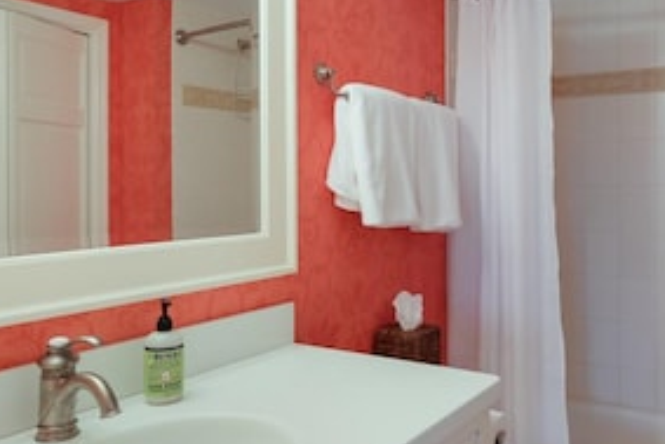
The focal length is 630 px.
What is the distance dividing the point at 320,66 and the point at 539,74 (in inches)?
31.4

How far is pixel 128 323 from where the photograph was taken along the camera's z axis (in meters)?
1.20

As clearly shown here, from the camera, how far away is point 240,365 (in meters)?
1.37

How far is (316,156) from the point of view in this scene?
5.32 feet

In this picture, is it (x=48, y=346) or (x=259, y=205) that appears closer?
(x=48, y=346)

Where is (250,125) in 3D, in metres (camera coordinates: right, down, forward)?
(-0.18, -0.22, 1.46)

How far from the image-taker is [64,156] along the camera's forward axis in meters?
1.16

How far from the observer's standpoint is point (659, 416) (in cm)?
247

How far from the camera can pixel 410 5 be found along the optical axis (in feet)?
6.46

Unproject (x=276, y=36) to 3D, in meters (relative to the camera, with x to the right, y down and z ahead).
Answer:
(-0.12, -0.44, 1.49)

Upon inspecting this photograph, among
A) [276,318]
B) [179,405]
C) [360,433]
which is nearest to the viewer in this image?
[360,433]

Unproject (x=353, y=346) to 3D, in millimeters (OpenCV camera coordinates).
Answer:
(70, 341, 1760)

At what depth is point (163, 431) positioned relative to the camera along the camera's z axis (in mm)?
1067

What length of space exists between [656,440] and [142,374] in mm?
2169

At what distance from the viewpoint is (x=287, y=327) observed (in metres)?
1.51

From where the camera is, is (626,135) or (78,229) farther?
(626,135)

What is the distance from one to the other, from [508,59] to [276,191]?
987 millimetres

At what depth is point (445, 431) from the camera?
3.35ft

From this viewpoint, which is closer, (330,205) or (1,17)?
(1,17)

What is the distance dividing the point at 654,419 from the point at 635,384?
156 mm

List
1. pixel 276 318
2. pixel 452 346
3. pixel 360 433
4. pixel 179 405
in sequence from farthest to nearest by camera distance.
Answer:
1. pixel 452 346
2. pixel 276 318
3. pixel 179 405
4. pixel 360 433

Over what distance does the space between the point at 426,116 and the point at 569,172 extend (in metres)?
1.21

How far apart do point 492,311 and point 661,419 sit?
103 cm
